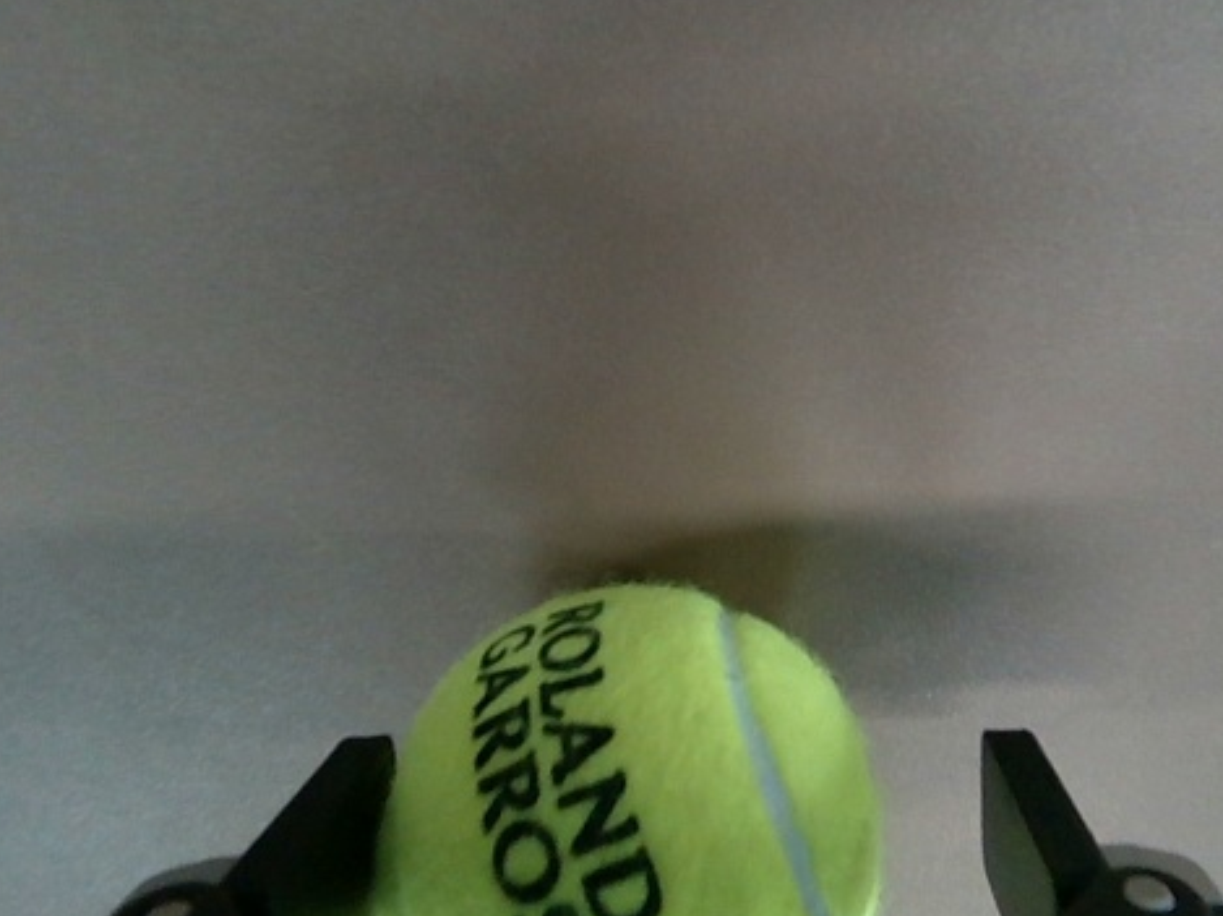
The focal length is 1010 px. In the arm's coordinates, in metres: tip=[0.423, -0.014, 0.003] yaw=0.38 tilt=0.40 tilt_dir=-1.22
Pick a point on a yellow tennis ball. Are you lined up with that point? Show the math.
Yellow tennis ball: pixel (634, 799)
Where the gripper would land: (694, 695)
Error right in the picture ~ -0.003 m
Error up in the picture ~ 0.037 m (as if seen from straight overhead; perspective puts the point's pixel below the landing spot)
Picture right, in the arm's axes = (cos(yaw), sin(yaw)) = (cos(0.38), sin(0.38)) = (0.929, 0.371)
Picture up, in the arm's axes = (-sin(yaw), cos(yaw)) = (-0.371, 0.929)
Move = error right * picture right + error up * picture up = -0.003 * (0.929, 0.371) + 0.037 * (-0.371, 0.929) = (-0.017, 0.033) m
Goal = tip + move = (0.423, -0.014) + (-0.017, 0.033) = (0.406, 0.019) m
Length of the move = sqrt((-0.017)**2 + 0.033**2) = 0.037 m
Lined up (within 0.02 m)? 0.037 >= 0.02, so no
